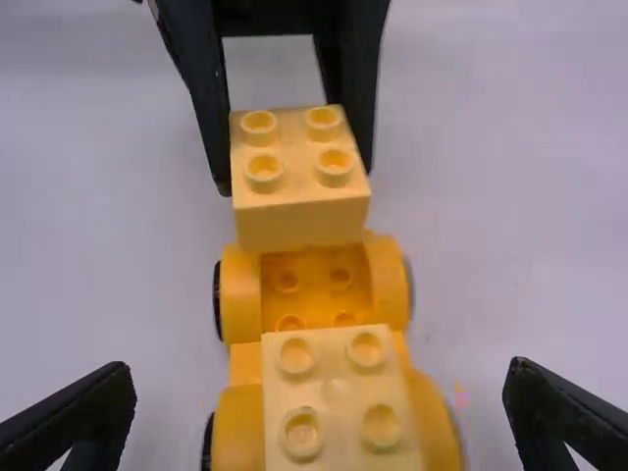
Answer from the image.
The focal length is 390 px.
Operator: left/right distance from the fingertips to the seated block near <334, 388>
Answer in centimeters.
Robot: For the seated block near <334, 388>: 0.4 cm right.
